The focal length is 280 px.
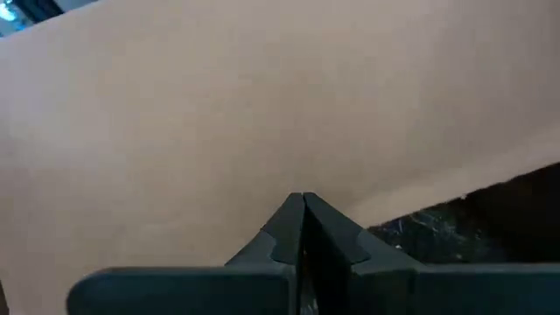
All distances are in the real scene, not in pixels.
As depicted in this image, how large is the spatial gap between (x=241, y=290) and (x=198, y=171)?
0.113 meters

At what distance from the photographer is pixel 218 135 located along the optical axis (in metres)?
0.141

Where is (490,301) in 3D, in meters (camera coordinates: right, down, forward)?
(0.026, 0.018, 0.035)

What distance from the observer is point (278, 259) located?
0.059 metres

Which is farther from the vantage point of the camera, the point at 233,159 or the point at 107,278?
the point at 233,159

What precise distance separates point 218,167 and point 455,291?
0.392 ft

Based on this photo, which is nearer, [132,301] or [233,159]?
[132,301]

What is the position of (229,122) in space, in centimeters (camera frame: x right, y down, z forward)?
(-2.4, -1.8, 14.0)

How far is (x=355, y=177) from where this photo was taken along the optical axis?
139 millimetres

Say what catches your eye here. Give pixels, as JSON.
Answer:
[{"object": "dark slit", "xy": [490, 218]}]

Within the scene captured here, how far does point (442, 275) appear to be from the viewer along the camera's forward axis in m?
0.034

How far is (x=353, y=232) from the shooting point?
0.238 ft

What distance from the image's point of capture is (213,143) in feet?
0.462

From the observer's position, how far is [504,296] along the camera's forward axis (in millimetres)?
35

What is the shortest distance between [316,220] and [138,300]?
0.182 ft

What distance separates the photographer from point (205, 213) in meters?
0.142

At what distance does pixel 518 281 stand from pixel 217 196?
0.123m
